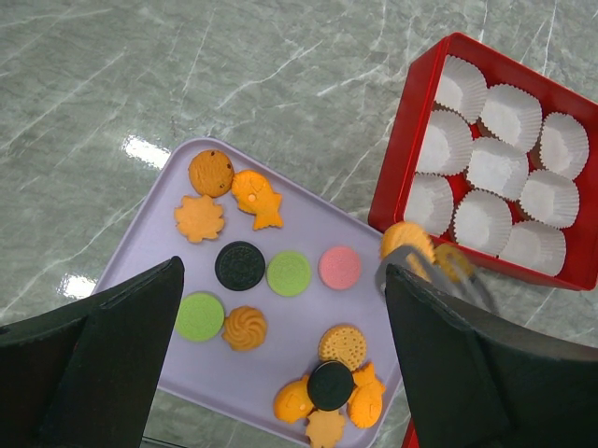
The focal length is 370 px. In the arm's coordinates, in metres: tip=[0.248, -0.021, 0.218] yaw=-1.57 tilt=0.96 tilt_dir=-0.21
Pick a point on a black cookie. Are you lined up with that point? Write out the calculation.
Black cookie: at (239, 266)
Going straight down, the gripper lands at: (231, 255)
Error right in the picture ≈ 0.008 m
Error up in the picture ≈ -0.010 m
Picture right, in the arm's axes = (cos(yaw), sin(yaw)) = (cos(-1.57), sin(-1.57)) = (0.001, -1.000)
Picture up, in the arm's axes = (-sin(yaw), cos(yaw)) = (1.000, 0.001)
Move = error right × picture right + error up × picture up = 0.008 × (0.001, -1.000) + (-0.010) × (1.000, 0.001) = (-0.010, -0.008) m
Target = tip + move = (0.248, -0.021) + (-0.010, -0.008) = (0.238, -0.029) m
Length of the move = √((-0.010)² + (-0.008)²) = 0.013 m
Lined up (within 0.02 m)? 0.013 < 0.02, so yes
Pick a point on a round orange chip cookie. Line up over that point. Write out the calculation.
Round orange chip cookie: at (210, 168)
Going straight down, the gripper lands at: (231, 255)
Error right in the picture ≈ -0.020 m
Error up in the picture ≈ 0.079 m
Picture right, in the arm's axes = (cos(yaw), sin(yaw)) = (cos(-1.57), sin(-1.57)) = (0.001, -1.000)
Picture up, in the arm's axes = (-sin(yaw), cos(yaw)) = (1.000, 0.001)
Move = error right × picture right + error up × picture up = -0.020 × (0.001, -1.000) + 0.079 × (1.000, 0.001) = (0.079, 0.020) m
Target = tip + move = (0.248, -0.021) + (0.079, 0.020) = (0.327, -0.001) m
Length of the move = √(0.079² + 0.020²) = 0.081 m
Already lined up (within 0.02 m)? 0.081 ≥ 0.02, so no
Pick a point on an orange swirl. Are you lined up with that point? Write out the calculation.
Orange swirl: at (246, 326)
Going straight down, the gripper lands at: (231, 255)
Error right in the picture ≈ 0.015 m
Error up in the picture ≈ -0.065 m
Picture right, in the arm's axes = (cos(yaw), sin(yaw)) = (cos(-1.57), sin(-1.57)) = (0.001, -1.000)
Picture up, in the arm's axes = (-sin(yaw), cos(yaw)) = (1.000, 0.001)
Move = error right × picture right + error up × picture up = 0.015 × (0.001, -1.000) + (-0.065) × (1.000, 0.001) = (-0.065, -0.015) m
Target = tip + move = (0.248, -0.021) + (-0.065, -0.015) = (0.183, -0.036) m
Length of the move = √((-0.065)² + (-0.015)²) = 0.067 m
Lined up (within 0.02 m)? 0.067 ≥ 0.02, so no
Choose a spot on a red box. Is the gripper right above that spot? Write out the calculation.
Red box: at (577, 274)
Going straight down, the gripper lands at: (231, 255)
Error right in the picture ≈ 0.379 m
Error up in the picture ≈ -0.020 m
Picture right, in the arm's axes = (cos(yaw), sin(yaw)) = (cos(-1.57), sin(-1.57)) = (0.001, -1.000)
Picture up, in the arm's axes = (-sin(yaw), cos(yaw)) = (1.000, 0.001)
Move = error right × picture right + error up × picture up = 0.379 × (0.001, -1.000) + (-0.020) × (1.000, 0.001) = (-0.020, -0.379) m
Target = tip + move = (0.248, -0.021) + (-0.020, -0.379) = (0.228, -0.400) m
Length of the move = √((-0.020)² + (-0.379)²) = 0.380 m
Lined up (within 0.02 m)? 0.380 ≥ 0.02, so no
